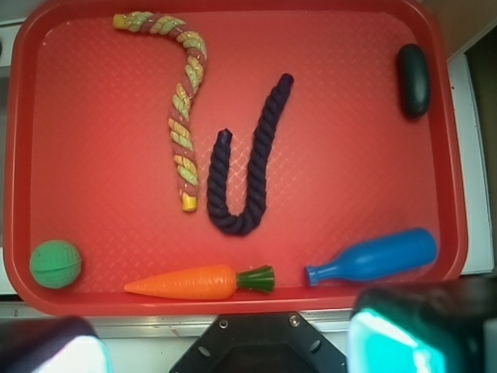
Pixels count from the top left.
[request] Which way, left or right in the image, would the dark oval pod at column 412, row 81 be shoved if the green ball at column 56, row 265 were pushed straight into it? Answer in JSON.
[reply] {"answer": "right"}
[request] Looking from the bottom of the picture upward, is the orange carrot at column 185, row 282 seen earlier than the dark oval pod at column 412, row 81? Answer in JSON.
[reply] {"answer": "yes"}
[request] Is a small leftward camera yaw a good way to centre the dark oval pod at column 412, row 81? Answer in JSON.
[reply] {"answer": "no"}
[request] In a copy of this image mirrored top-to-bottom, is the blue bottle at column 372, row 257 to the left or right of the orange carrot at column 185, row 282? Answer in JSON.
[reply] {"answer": "right"}
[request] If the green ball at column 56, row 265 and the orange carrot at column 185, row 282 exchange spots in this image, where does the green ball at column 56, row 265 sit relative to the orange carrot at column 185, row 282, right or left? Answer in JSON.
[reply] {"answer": "right"}
